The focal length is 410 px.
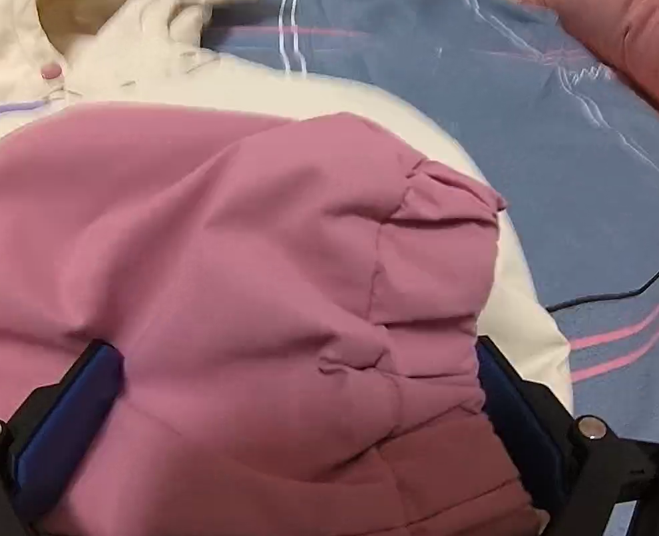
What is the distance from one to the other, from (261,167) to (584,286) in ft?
0.589

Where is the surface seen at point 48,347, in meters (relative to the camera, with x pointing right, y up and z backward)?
(-0.075, -0.023, -0.092)

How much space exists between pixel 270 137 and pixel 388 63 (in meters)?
0.276

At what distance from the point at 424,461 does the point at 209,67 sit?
0.746 ft

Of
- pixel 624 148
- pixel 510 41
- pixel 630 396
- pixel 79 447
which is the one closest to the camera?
pixel 79 447

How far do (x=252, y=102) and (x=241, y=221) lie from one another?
0.437 feet

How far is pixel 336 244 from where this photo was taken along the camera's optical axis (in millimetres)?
90

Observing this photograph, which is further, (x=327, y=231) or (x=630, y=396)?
(x=630, y=396)

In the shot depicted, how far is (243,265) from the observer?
8.8 centimetres

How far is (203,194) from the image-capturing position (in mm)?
93

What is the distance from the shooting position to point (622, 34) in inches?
16.87

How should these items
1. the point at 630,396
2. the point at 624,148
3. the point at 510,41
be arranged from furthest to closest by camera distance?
the point at 510,41 > the point at 624,148 > the point at 630,396

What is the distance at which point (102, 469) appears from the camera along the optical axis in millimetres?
75

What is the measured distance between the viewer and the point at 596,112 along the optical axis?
33.3 cm

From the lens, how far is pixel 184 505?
0.074 meters

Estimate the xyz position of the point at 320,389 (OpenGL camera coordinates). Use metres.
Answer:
(-0.002, -0.027, -0.089)

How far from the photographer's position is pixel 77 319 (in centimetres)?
9.0

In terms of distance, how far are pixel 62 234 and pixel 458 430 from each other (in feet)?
0.380

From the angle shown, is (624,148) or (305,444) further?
(624,148)

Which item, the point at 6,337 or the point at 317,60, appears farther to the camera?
the point at 317,60

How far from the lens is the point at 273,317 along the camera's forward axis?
0.087m

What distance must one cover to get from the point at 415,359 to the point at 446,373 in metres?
0.010

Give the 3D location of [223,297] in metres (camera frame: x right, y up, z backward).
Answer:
(-0.023, -0.007, -0.088)
